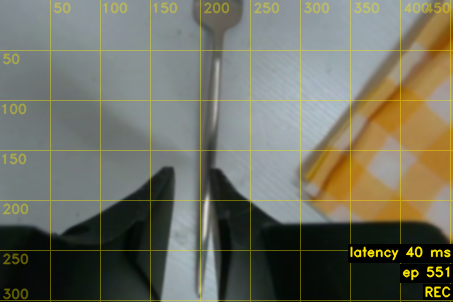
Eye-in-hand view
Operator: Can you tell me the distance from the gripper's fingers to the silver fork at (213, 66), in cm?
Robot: 6.3 cm
